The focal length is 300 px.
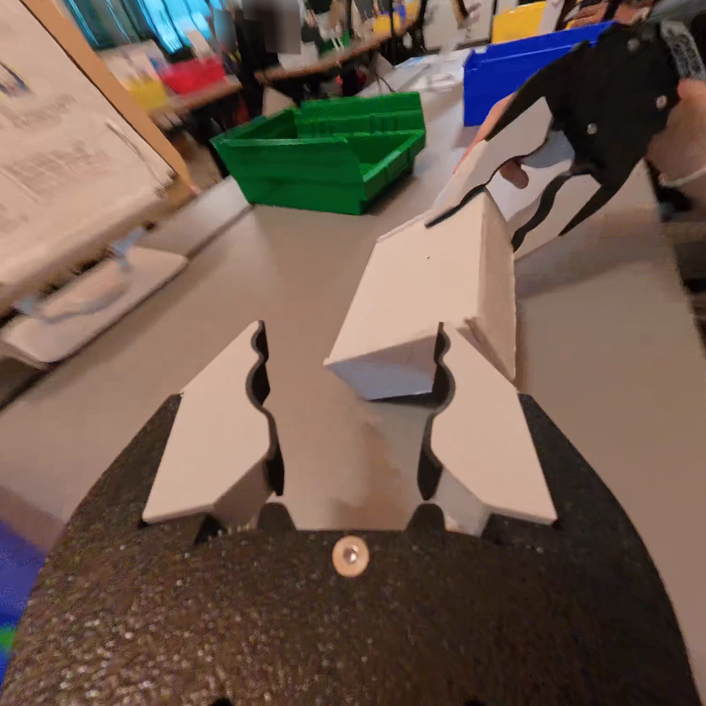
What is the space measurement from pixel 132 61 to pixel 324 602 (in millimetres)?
2771

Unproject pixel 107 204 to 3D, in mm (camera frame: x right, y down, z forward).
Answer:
(-275, -166, 331)

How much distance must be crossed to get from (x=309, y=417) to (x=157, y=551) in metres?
0.185

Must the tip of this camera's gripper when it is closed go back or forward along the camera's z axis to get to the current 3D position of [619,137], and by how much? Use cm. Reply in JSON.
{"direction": "forward", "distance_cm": 4.8}

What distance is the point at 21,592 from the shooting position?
0.135m

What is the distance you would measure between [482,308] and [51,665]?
16.8 cm

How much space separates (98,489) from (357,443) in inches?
6.57

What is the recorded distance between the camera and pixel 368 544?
52mm

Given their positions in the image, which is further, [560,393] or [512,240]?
[512,240]

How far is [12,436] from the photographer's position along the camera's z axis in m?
0.286

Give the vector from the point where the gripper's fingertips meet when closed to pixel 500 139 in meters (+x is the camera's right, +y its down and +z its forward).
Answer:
(0.101, -0.132, 0.050)

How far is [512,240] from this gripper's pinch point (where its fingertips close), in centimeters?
17.7

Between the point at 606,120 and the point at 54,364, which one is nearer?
the point at 606,120

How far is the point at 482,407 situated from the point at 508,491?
0.026 m

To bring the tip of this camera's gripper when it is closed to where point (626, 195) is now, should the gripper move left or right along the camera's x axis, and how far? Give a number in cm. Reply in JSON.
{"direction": "right", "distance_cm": 32.6}

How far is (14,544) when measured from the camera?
19.1 cm

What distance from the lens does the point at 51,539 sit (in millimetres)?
213

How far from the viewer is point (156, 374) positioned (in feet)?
1.002

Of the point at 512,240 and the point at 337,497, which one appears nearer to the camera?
the point at 337,497

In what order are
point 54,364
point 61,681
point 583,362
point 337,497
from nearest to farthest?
point 61,681 < point 337,497 < point 583,362 < point 54,364

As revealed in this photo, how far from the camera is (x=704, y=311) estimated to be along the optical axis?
283 mm

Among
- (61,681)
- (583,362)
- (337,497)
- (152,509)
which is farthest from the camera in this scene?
(583,362)

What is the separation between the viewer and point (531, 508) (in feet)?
0.200

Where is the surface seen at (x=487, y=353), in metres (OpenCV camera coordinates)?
(0.071, 0.000, 0.157)

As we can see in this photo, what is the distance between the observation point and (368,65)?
3.457 metres

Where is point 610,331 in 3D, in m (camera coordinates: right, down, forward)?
(0.205, -0.017, 0.236)

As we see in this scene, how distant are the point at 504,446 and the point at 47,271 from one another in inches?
16.32
